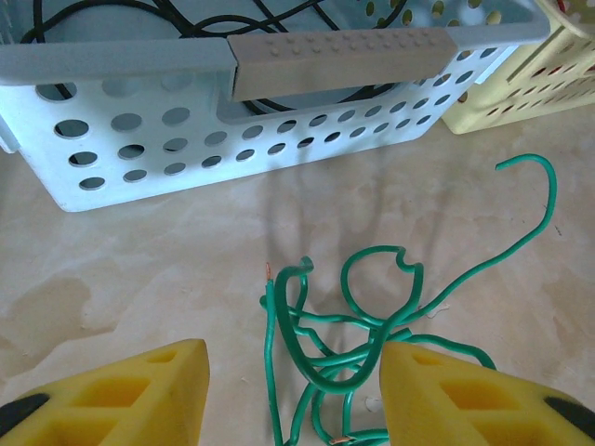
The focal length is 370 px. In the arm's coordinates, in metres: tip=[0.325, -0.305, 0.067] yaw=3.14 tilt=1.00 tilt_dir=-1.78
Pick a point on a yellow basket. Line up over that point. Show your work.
Yellow basket: at (546, 78)
Going straight down, the gripper lands at: (252, 382)
Error right in the image ≈ 0.143 m
Error up in the image ≈ 0.153 m
Image right, in the arm's axes = (cos(yaw), sin(yaw)) = (cos(3.14), sin(3.14)) = (-1.000, 0.002)
Image up, in the arm's axes = (-sin(yaw), cos(yaw)) = (-0.002, -1.000)
Move = error right × image right + error up × image up = 0.143 × (-1.000, 0.002) + 0.153 × (-0.002, -1.000) = (-0.143, -0.153) m
Target = tip + move = (0.325, -0.305) + (-0.143, -0.153) = (0.182, -0.458) m
Length of the move = √((-0.143)² + (-0.153)²) = 0.209 m
Lined up to begin with (within 0.02 m)? 0.209 ≥ 0.02, so no
